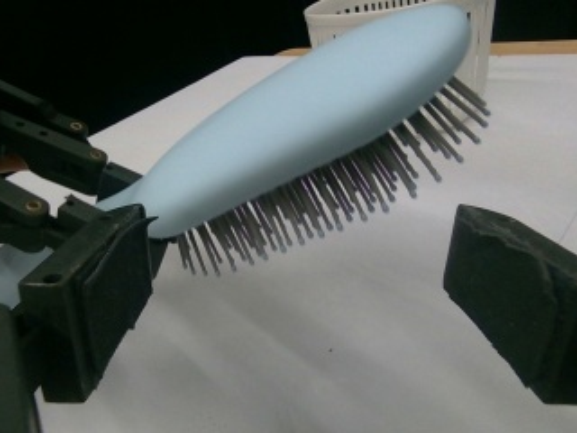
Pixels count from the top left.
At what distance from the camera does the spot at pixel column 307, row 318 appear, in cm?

18.8 cm

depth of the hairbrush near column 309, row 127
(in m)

0.096 m

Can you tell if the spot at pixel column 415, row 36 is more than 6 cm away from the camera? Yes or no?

yes

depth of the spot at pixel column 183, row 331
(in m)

0.197 m

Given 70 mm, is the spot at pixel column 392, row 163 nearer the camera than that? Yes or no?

no

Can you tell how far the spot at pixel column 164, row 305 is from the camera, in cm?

21.5 cm

